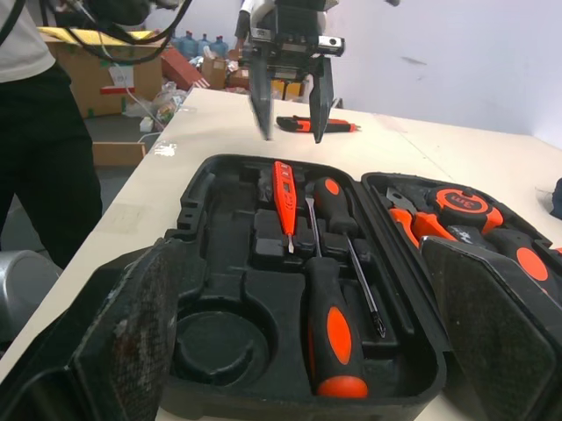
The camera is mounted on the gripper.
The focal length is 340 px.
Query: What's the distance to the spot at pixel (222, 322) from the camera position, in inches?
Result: about 6.7 in
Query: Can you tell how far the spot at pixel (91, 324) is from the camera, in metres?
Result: about 0.056 m
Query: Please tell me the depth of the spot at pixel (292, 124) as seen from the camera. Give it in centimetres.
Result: about 52.0 cm
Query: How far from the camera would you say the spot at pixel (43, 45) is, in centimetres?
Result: about 59.2 cm
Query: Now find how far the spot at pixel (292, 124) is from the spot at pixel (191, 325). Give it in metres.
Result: about 0.405 m
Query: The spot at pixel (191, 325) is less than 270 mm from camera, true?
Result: yep
